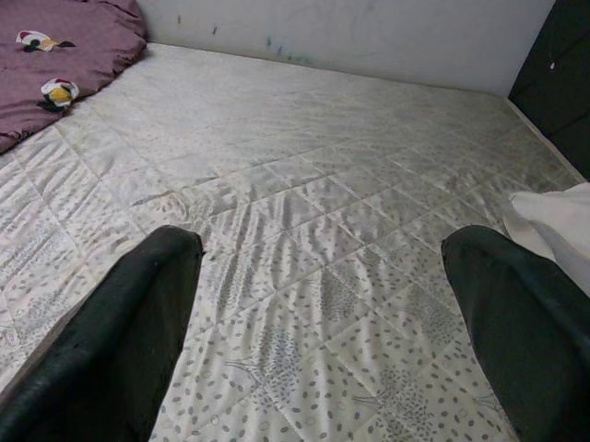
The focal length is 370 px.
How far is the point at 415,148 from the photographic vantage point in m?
0.91

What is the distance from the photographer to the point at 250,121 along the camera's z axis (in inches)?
35.69

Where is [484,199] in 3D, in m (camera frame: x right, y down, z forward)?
(0.389, -0.036, 0.780)

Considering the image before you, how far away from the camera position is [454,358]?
0.48 m

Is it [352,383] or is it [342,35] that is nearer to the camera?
[352,383]

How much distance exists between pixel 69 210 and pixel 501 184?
84.5 centimetres

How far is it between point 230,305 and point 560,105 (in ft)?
3.35

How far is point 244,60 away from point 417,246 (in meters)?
0.88

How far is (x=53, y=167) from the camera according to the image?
0.68 m

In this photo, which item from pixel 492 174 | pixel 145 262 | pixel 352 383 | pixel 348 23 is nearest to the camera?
pixel 145 262

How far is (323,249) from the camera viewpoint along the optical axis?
60.4 centimetres

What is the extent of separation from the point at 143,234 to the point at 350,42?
3.133 feet

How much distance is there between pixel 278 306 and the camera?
1.670 feet

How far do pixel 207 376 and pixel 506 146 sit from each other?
922mm

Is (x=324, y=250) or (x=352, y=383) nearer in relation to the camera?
(x=352, y=383)

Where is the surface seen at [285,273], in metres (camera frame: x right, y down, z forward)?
(-0.016, 0.084, 0.554)

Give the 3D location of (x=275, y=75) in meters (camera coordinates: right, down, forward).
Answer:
(-0.064, -0.428, 1.148)

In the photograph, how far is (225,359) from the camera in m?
0.44

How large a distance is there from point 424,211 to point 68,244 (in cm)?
60.1

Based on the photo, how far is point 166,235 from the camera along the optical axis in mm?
86

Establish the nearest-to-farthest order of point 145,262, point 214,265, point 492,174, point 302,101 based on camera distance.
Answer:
point 145,262
point 214,265
point 492,174
point 302,101

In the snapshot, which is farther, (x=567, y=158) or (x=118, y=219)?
(x=567, y=158)

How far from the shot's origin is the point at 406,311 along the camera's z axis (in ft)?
1.74
